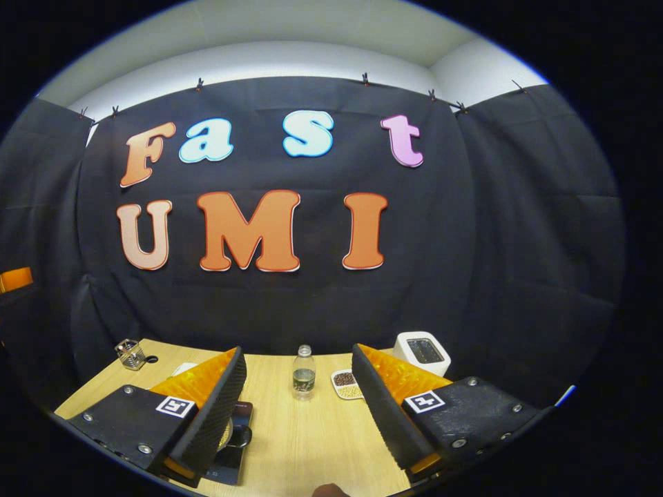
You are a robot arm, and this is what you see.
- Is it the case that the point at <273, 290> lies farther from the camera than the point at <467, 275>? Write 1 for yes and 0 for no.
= 0
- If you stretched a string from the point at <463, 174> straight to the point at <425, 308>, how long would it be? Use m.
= 0.707
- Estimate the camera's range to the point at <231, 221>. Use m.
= 0.646
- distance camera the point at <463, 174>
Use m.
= 0.852
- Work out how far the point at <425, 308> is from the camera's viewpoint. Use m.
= 0.842
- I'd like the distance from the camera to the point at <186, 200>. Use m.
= 0.605
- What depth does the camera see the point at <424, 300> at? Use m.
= 0.837
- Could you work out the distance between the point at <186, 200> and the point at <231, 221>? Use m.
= 0.189
